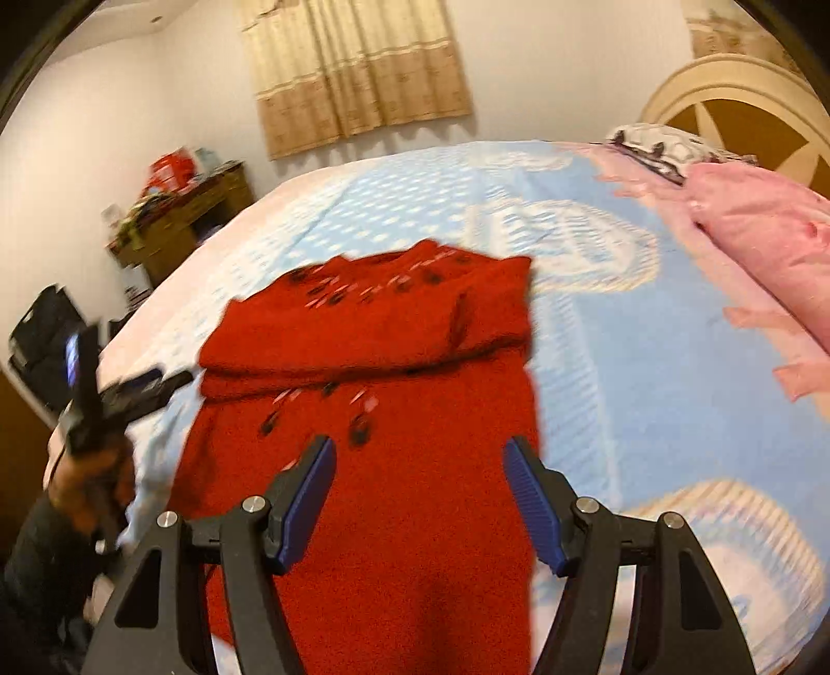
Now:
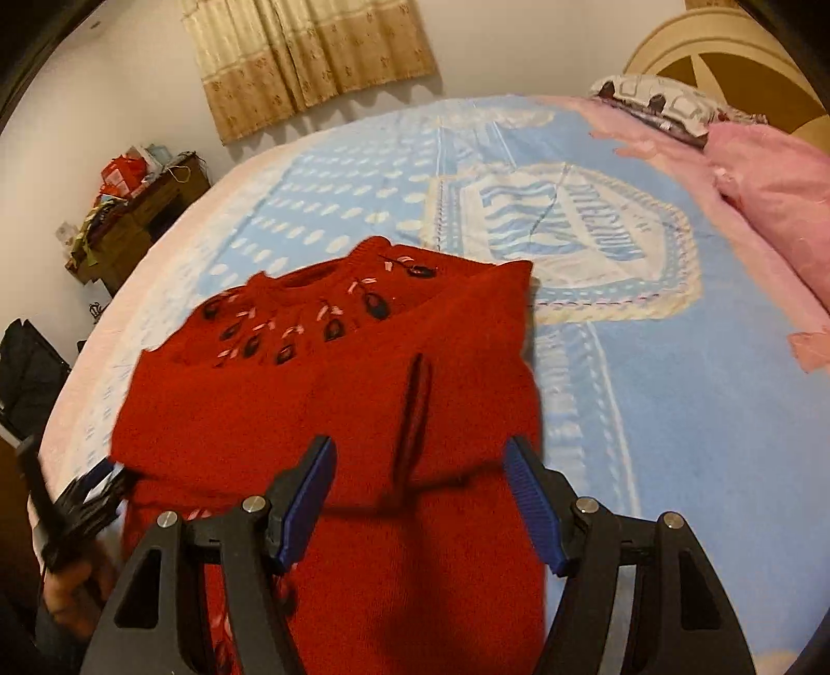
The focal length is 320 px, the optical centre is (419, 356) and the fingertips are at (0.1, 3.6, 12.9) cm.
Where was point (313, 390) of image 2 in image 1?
[386, 319]
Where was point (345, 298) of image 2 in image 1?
[410, 271]
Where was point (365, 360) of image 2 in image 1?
[424, 303]
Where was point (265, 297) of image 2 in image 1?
[347, 269]
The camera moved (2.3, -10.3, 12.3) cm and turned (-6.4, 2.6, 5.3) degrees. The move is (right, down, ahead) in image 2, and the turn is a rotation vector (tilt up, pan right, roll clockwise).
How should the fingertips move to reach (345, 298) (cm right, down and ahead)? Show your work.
Same point in image 1: (410, 271)
Lens distortion: small
With the camera's turn undone = (410, 271) rotated by (6.4, -2.6, -5.3) degrees = (385, 233)
Disparity in y = 233 − 298 = -65 px
Pixels from centre = 233 − 356 = -123 px
Depth = (focal length × move down − pixels from centre × move ahead) ÷ disparity = (320 × (-10.3) − (-123) × 12.3) ÷ (-65) = (-3296 − (-1512.9)) ÷ (-65) = -1783.1 ÷ (-65) = 27.4 cm
Right of the camera ≈ -6.6 cm
Down from the camera ≈ -5.2 cm
From the fingertips = (right, down, depth) − fingertips = (-6.6, -5.2, 27.4) − (0.1, 3.6, 12.9) = (-6.7, -8.8, 14.5) cm
Would the fingertips close on that exact spot? no
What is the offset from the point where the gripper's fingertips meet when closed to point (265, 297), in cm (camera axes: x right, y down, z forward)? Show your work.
Same point in image 1: (347, 269)
Lens distortion: small
With the camera's turn undone = (347, 269) rotated by (6.4, -2.6, -5.3) degrees = (319, 236)
Disparity in y = 236 − 297 = -61 px
Pixels from centre = 236 − 356 = -120 px
Depth = (focal length × move down − pixels from centre × move ahead) ÷ disparity = (320 × (-10.3) − (-120) × 12.3) ÷ (-61) = (-3296 − (-1476)) ÷ (-61) = -1820 ÷ (-61) = 29.8 cm
Right of the camera ≈ -15.8 cm
Down from the camera ≈ -6.1 cm
From the fingertips = (right, down, depth) − fingertips = (-15.8, -6.1, 29.8) − (0.1, 3.6, 12.9) = (-15.9, -9.7, 16.9) cm
Would the fingertips close on that exact spot? no
